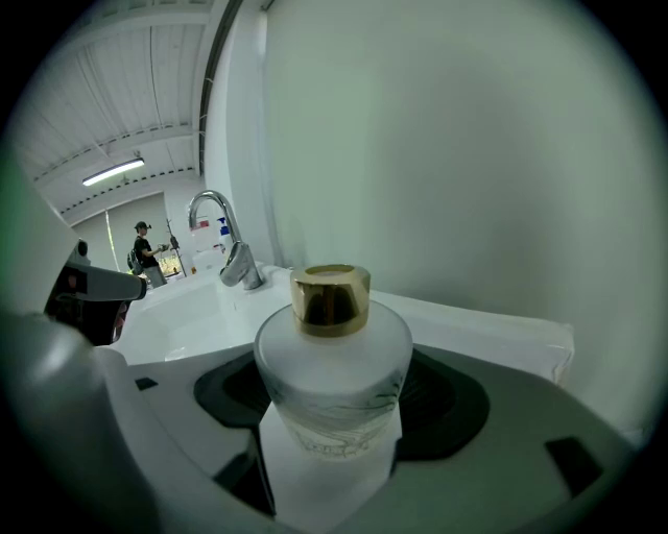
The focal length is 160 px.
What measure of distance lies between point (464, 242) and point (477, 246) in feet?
0.06

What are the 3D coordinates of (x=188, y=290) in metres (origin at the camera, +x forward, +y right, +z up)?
(0.475, -0.563, -0.093)

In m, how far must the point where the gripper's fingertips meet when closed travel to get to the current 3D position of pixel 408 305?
0.10

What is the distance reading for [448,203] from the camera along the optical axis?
0.20m

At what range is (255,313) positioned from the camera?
0.26 metres

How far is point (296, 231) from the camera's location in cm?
50.8

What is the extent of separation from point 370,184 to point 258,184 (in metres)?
0.51

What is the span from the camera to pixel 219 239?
43.4 cm

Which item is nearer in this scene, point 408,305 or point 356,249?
point 408,305

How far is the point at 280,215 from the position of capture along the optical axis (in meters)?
0.57

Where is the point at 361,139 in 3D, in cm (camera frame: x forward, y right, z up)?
(25.9, 5.3, 25.1)

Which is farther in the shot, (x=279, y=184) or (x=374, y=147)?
(x=279, y=184)

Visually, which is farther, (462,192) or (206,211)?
(206,211)

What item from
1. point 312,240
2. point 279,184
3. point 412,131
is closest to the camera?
point 412,131

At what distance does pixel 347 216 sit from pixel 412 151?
0.18 m

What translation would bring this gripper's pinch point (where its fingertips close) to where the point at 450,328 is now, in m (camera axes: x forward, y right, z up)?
(0.016, 0.114, -0.004)

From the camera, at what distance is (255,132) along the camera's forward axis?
1.663 ft

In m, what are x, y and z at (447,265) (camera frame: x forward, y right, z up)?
(0.220, 0.178, 0.002)

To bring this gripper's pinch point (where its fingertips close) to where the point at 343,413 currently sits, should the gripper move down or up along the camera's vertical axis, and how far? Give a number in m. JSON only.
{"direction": "down", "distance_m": 0.020}

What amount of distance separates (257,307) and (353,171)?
333 mm

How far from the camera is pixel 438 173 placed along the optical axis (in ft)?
0.63

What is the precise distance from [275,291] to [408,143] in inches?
14.84

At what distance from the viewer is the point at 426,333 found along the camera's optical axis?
0.14 m

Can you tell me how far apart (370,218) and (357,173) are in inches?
3.81

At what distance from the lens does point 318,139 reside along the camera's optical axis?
0.33 metres

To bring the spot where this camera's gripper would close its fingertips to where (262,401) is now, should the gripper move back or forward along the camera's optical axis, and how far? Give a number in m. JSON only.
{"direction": "back", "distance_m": 0.032}

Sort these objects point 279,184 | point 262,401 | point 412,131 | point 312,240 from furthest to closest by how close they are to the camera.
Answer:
point 279,184 → point 312,240 → point 412,131 → point 262,401
